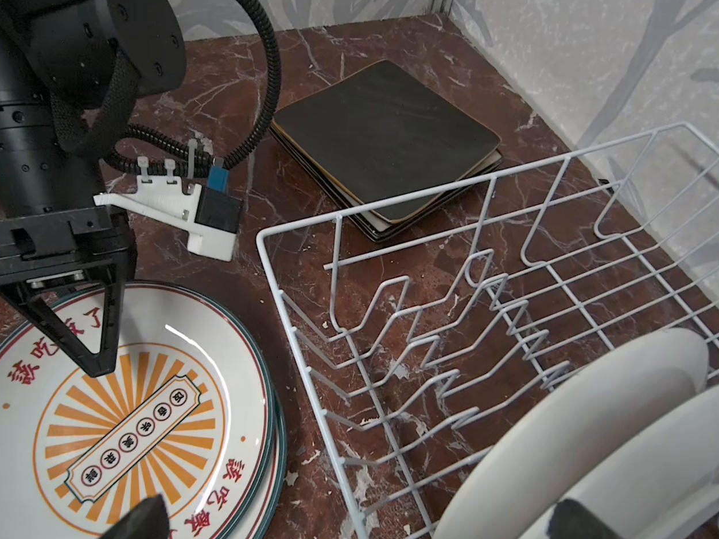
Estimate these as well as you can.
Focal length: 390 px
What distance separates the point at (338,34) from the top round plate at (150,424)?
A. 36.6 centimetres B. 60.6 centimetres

B.

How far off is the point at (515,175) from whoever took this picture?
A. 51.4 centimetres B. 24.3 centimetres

A.

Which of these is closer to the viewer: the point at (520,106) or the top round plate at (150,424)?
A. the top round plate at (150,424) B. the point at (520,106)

A.

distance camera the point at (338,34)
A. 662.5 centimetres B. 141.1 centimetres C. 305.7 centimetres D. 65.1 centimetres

D.

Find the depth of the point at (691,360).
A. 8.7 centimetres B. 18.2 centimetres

B.

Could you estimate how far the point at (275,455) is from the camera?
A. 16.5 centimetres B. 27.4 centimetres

B.

